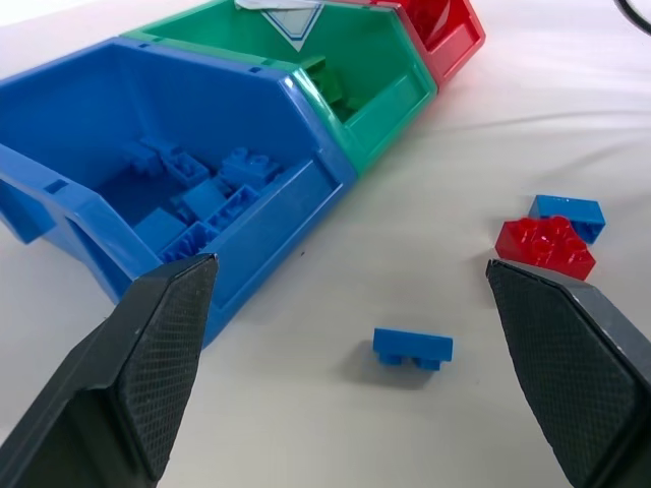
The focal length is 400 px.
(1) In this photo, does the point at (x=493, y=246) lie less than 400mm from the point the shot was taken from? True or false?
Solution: true
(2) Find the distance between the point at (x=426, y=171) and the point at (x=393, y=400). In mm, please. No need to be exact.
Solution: ~166mm
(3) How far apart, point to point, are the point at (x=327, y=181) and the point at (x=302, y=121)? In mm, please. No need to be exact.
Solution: ~33mm
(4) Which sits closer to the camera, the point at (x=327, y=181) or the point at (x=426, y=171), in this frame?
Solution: the point at (x=327, y=181)
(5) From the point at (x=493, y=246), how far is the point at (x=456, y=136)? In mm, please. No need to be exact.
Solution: ~115mm
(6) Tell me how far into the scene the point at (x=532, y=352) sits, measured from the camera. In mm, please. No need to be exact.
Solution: ~81mm
